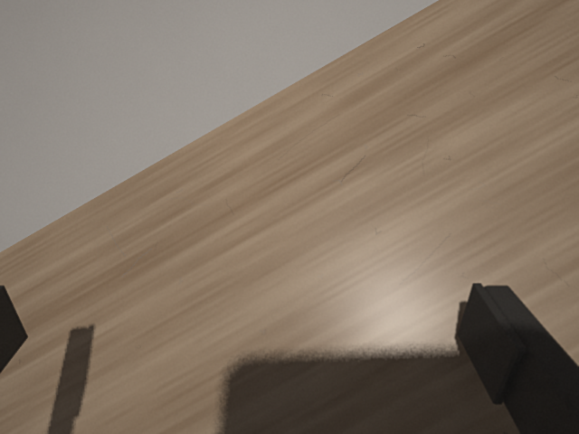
**Question:** Looking at this photo, is pixel (394, 206) or pixel (22, 174) farther from where the picture was taken?
**Answer:** Pixel (22, 174).

**Question:** Looking at this photo, is pixel (242, 84) or pixel (536, 191) farther from where the picture was taken?
**Answer:** Pixel (242, 84).

**Question:** Can you tell how far pixel (95, 247) is from the camera?
**Answer:** Approximately 12.5 cm.

**Question:** Distance, pixel (394, 206) to pixel (242, 84)?
**Answer:** Approximately 7.2 cm.

**Question:** What distance is pixel (262, 244) from the camera at?
**Answer:** Approximately 11.2 cm.

**Question:** How far does pixel (179, 331) lie from the point of view of this shot?
**Answer:** Approximately 10.8 cm.

**Question:** What's the spatial distance between pixel (536, 191) and pixel (22, 174)?
**Answer:** Approximately 17.5 cm.

**Question:** Report the point-to-point distance between pixel (95, 247) and pixel (179, 331).
**Answer:** Approximately 4.3 cm.

